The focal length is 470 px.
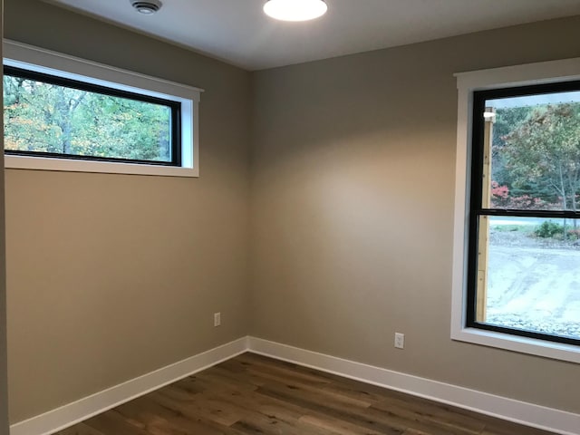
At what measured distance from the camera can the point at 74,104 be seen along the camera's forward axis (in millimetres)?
2867

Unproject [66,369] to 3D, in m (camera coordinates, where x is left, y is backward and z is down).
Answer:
(1.34, -2.80, 0.91)

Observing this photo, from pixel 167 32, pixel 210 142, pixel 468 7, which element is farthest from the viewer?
pixel 210 142

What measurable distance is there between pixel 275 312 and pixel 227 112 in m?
1.72

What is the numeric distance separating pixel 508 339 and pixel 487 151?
47.4 inches

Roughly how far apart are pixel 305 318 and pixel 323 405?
0.83m

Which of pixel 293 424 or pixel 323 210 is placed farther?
pixel 323 210

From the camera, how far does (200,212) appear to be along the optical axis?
363cm

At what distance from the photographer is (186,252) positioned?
11.6ft

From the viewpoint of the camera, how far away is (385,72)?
3.33 metres

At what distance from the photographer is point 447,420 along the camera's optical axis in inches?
115

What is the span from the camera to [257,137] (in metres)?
4.03

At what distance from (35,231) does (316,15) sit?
193 centimetres

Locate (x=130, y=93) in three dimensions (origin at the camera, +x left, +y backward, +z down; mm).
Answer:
(1076, -3166, -837)

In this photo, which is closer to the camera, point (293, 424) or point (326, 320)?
point (293, 424)

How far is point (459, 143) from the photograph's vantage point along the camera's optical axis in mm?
3039

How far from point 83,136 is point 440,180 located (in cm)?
232

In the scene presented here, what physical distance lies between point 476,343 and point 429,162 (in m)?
1.23

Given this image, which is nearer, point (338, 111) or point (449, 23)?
point (449, 23)

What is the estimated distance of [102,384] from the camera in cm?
301

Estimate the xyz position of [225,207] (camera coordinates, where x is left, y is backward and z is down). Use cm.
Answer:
(53, -385, -8)

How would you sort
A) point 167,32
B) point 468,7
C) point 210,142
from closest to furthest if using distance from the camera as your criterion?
point 468,7, point 167,32, point 210,142

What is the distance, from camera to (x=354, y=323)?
3.56 metres
